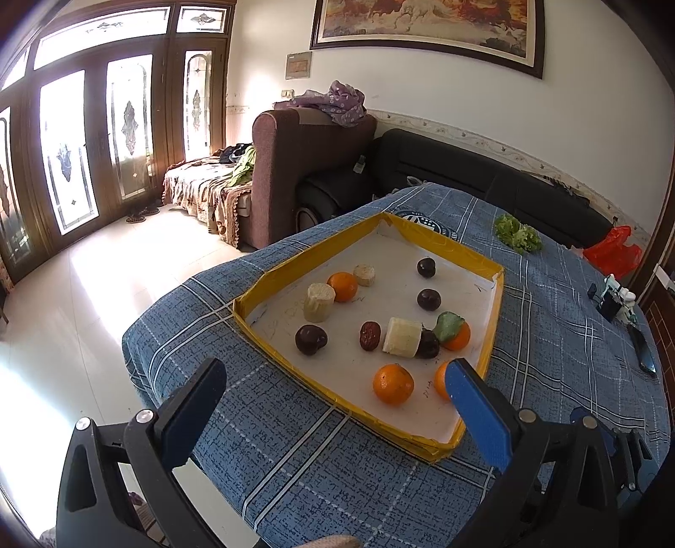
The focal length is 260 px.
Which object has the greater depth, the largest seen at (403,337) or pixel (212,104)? pixel (212,104)
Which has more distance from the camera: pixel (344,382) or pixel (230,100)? pixel (230,100)
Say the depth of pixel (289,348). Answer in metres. 0.23 m
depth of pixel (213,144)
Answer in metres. 2.60 m
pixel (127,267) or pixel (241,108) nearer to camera pixel (127,267)
